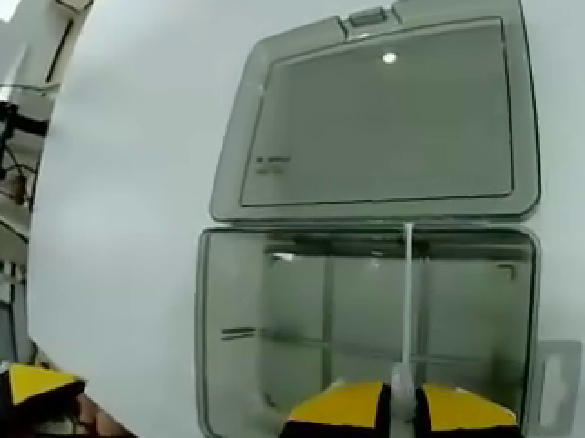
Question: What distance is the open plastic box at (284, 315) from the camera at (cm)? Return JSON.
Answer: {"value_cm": 22.2}

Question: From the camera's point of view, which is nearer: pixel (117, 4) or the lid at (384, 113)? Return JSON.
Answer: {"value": "lid at (384, 113)"}

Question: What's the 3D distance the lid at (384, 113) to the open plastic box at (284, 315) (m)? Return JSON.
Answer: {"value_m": 0.126}

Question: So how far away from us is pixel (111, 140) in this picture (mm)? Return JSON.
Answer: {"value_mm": 416}

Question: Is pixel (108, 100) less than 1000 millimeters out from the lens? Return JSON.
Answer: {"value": true}

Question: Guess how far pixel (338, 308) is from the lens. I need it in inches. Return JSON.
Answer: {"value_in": 7.9}

